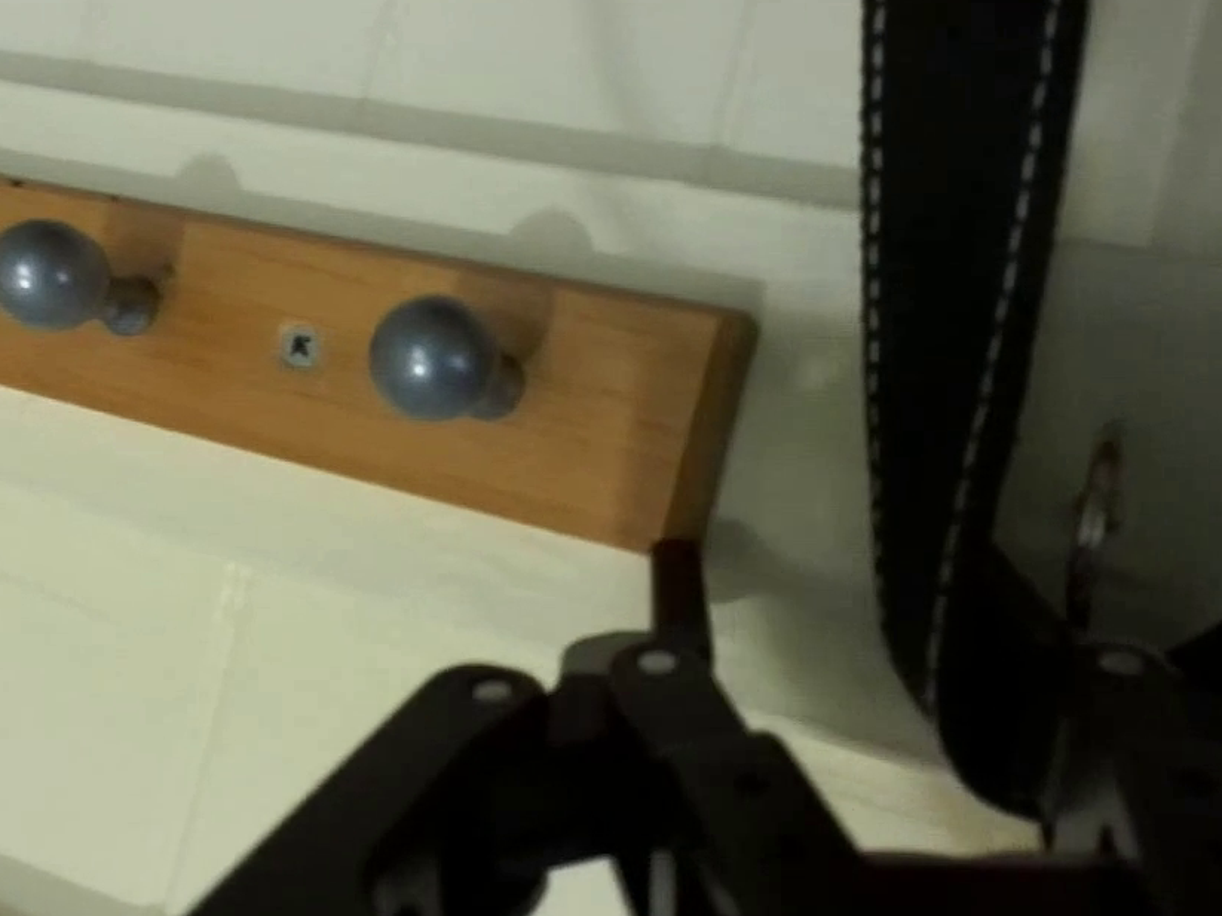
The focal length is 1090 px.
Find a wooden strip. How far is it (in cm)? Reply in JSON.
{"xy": [597, 465], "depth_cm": 18.5}
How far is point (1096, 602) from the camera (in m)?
0.17
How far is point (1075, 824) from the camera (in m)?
0.12
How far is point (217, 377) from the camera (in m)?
0.21
